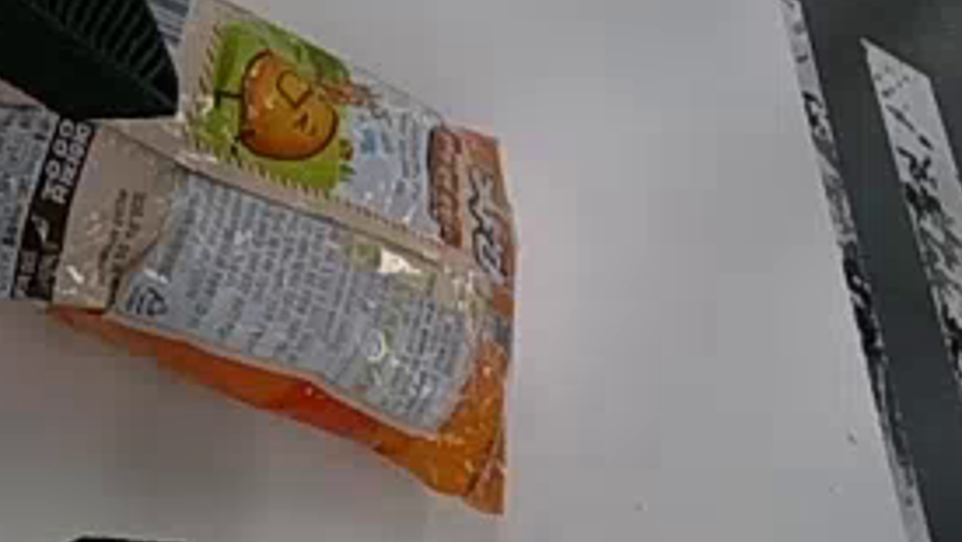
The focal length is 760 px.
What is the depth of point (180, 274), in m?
0.214
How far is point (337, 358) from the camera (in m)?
0.240
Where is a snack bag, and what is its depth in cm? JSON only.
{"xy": [264, 236], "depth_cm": 23.3}
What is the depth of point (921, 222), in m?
2.314
